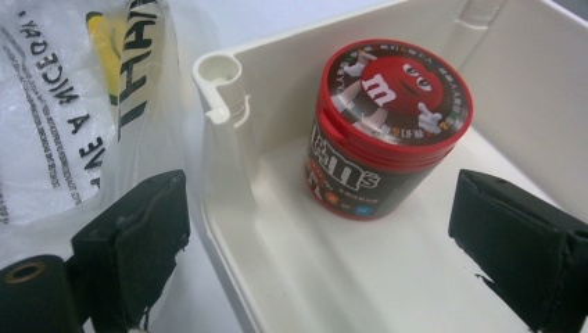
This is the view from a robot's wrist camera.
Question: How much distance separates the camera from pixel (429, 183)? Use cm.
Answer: Roughly 19.0 cm

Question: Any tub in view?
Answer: Yes

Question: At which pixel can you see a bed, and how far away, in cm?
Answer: Not found

